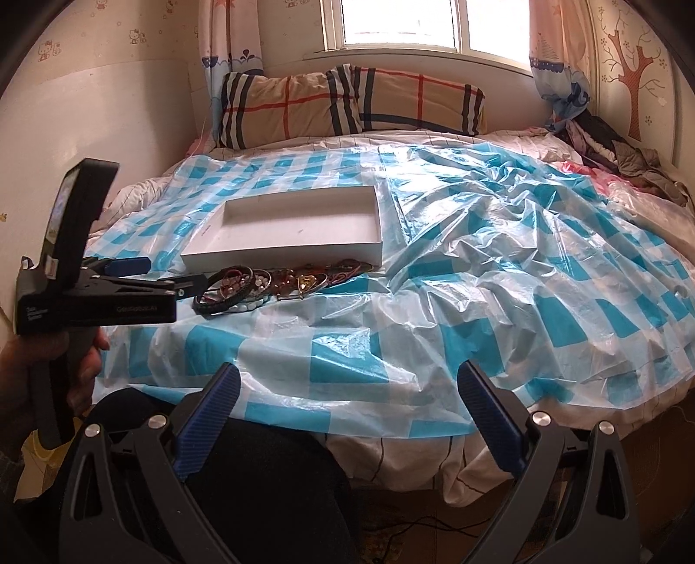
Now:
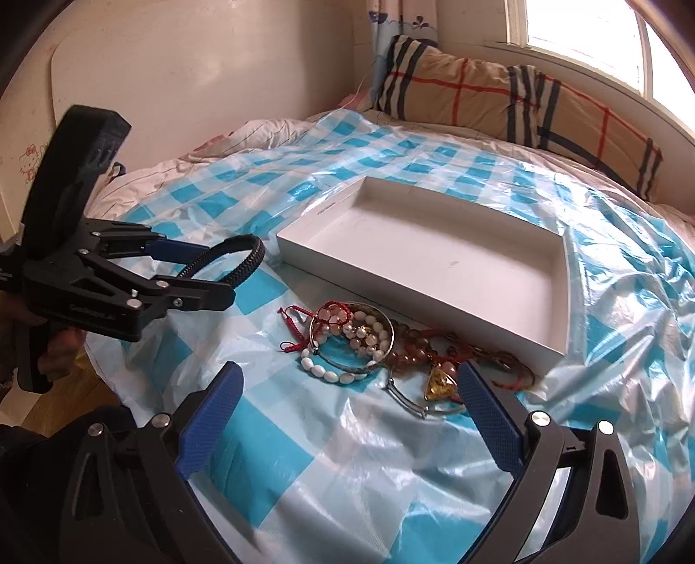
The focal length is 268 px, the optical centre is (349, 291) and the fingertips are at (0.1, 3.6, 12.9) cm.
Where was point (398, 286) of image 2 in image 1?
[268, 248]
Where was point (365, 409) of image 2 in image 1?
[269, 309]
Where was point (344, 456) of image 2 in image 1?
[267, 332]
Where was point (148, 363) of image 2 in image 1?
[126, 363]
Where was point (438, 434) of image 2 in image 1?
[314, 302]
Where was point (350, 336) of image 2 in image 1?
[246, 286]
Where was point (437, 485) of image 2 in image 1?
[327, 326]
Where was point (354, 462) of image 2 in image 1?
[273, 333]
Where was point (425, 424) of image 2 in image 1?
[304, 300]
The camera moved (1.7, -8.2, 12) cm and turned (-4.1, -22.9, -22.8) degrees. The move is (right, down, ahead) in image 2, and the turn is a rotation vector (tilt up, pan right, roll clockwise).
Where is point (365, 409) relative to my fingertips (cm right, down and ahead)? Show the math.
Same point in image 1: (269, 309)
Lens distortion: small
Corrected for the turn = (269, 309) rotated by (4.1, 22.9, 22.8) degrees = (379, 279)
Parallax in y = 279 - 409 = -130 px
Pixels from centre = 279 - 291 = -12 px
Depth = (focal length * move down - pixels from centre * move ahead) / parallax = (268 * (-8.2) - (-12) * 12) / (-130) = (-2197.6 - (-144)) / (-130) = -2053.6 / (-130) = 15.8 cm
Right of the camera: about 1.1 cm
Down from the camera: about 7.5 cm
Offset = (right, down, depth) - fingertips = (1.1, 7.5, 15.8) - (0.1, 3.6, 12.9) = (1.0, 3.9, 2.9) cm
Between the fingers? no
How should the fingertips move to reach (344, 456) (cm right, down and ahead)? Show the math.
Same point in image 1: (267, 332)
Lens distortion: too large to triangulate
Depth: about 12.5 cm
Right of the camera: about -0.2 cm
Down from the camera: about 9.0 cm
Offset = (right, down, depth) - fingertips = (-0.2, 9.0, 12.5) - (0.1, 3.6, 12.9) = (-0.3, 5.4, -0.4) cm
Between the fingers? no
